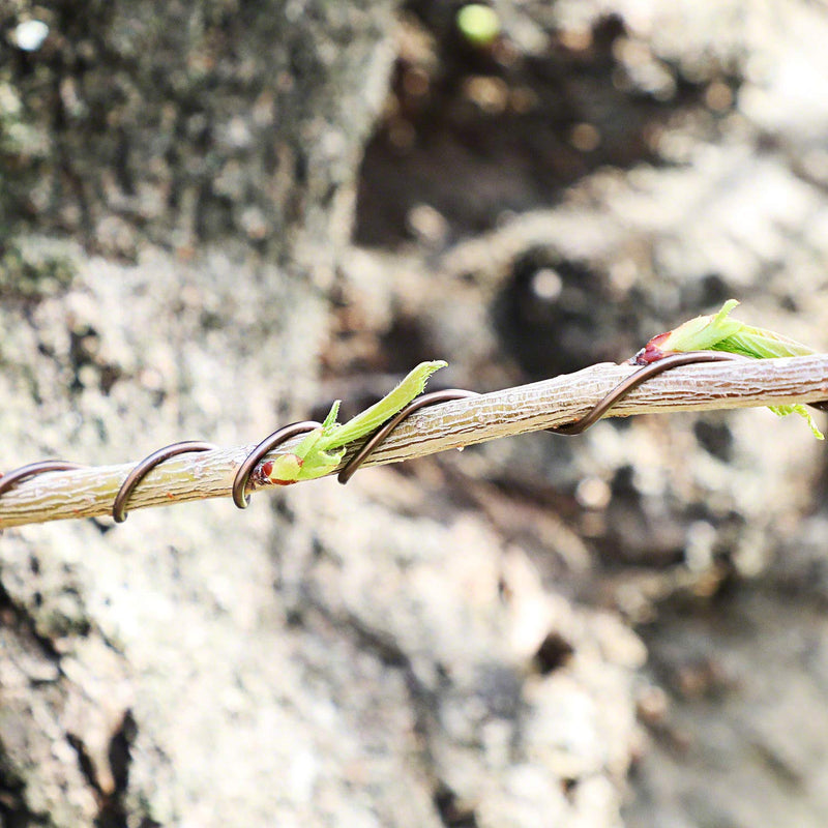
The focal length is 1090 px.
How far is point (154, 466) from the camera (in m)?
0.174
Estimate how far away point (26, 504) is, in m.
0.181
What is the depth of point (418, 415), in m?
0.166
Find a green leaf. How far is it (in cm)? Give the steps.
Location: (338, 435)
Edges: (272, 482), (446, 362)
Size in pixels = √((446 − 272)² + (482 − 362)²) = 211 px
Actual size ≈ 3.2 cm
Depth = focal length × actual size / size in pixels = 1090 × 3.2 / 211 = 16.5 cm
